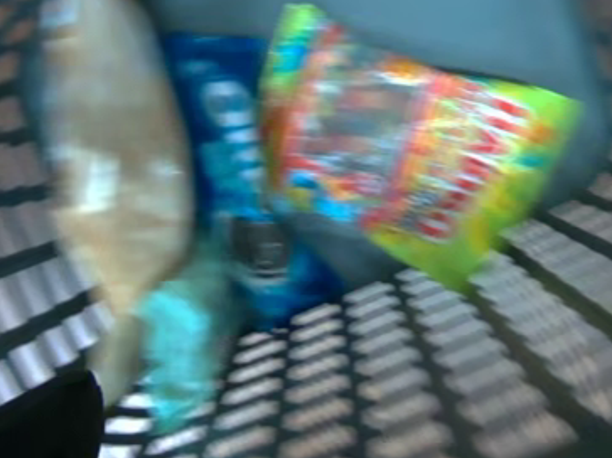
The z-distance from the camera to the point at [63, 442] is 0.091 m.
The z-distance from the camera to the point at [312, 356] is 0.295 m.
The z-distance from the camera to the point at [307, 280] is 0.351 m.
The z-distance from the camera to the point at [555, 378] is 0.192 m.
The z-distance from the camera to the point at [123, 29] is 0.274 m.
